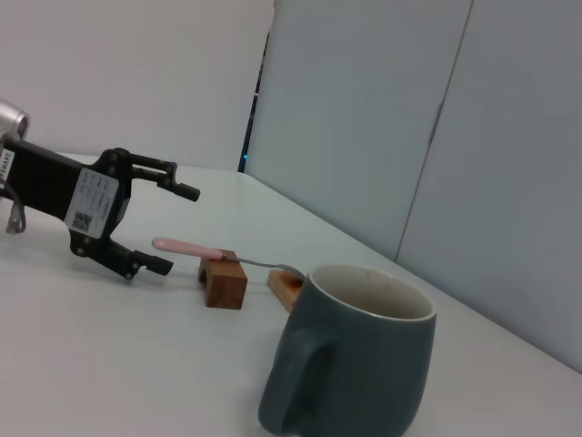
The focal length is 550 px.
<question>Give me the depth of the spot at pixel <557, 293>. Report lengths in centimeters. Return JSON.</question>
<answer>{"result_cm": 52.2}</answer>
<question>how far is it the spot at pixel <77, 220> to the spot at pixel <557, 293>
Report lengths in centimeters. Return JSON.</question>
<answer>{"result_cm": 42.9}</answer>
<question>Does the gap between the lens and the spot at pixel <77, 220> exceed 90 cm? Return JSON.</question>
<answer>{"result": false}</answer>
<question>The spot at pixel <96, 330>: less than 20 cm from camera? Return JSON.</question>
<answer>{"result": false}</answer>
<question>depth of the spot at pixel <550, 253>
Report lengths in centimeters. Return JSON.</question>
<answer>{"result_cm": 52.8}</answer>
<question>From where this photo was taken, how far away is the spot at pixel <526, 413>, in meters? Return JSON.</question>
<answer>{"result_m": 0.405}</answer>
